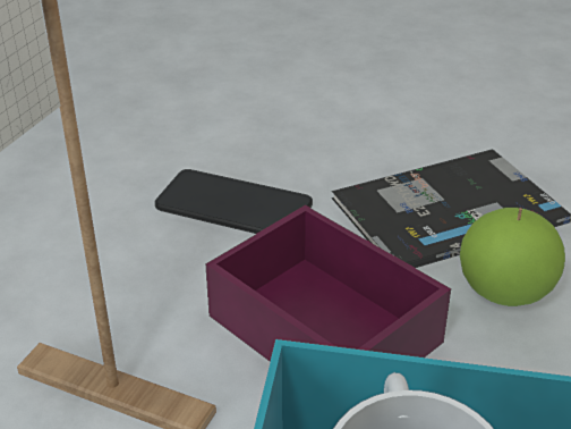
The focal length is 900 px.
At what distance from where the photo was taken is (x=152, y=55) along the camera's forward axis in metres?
1.149

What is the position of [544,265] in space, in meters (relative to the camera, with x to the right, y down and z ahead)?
(0.201, 0.039, 0.719)

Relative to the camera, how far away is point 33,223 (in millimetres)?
858

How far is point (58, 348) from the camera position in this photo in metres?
0.706

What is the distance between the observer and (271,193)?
883 millimetres

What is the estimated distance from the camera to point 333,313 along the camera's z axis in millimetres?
751

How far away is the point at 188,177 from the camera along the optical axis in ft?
2.972

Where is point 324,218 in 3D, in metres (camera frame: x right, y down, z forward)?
(0.033, 0.003, 0.768)

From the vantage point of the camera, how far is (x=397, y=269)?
0.722 m

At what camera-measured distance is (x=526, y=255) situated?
715 mm

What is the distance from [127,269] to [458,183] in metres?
0.333

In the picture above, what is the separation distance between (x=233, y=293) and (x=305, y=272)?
10.6 cm

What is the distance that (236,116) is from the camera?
1.021 m

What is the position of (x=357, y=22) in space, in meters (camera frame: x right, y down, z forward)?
(0.096, -0.258, 1.220)

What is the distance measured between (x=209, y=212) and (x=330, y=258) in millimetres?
141
